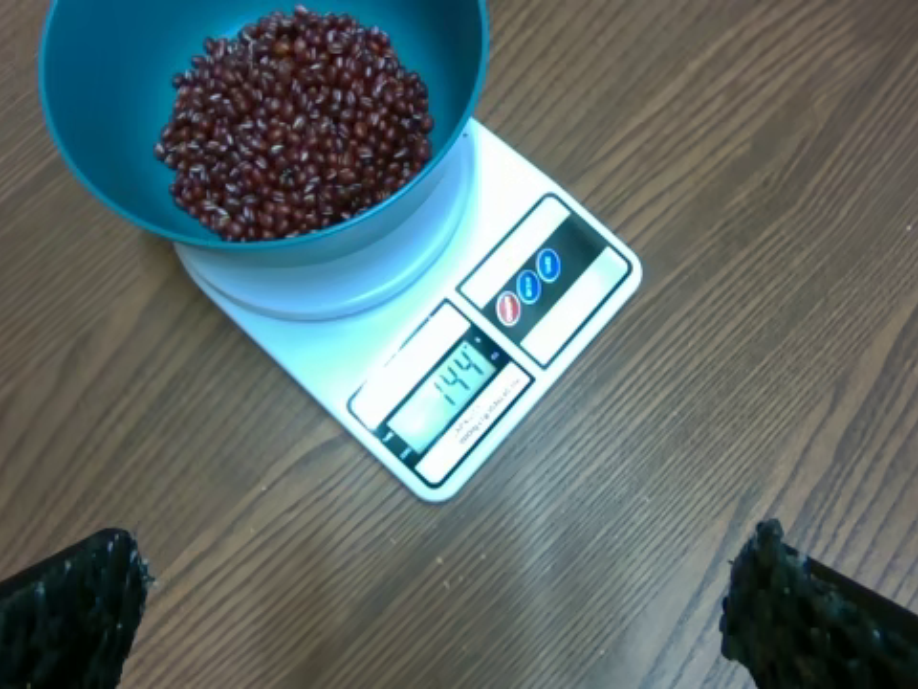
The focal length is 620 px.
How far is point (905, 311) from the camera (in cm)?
30.1
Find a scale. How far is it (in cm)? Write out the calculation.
Position in the image: (429, 332)
Edges: (302, 384), (519, 158)
Apparent span = sqrt((519 - 302)^2 + (384 - 158)^2) = 313 px
Physical span ≈ 14.9 cm
Depth = focal length * physical span / apparent span = 620 * 14.9 / 313 = 29.5 cm
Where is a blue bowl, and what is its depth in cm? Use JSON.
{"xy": [123, 44], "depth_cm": 26.0}
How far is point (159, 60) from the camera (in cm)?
27.8
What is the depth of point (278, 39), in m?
0.285
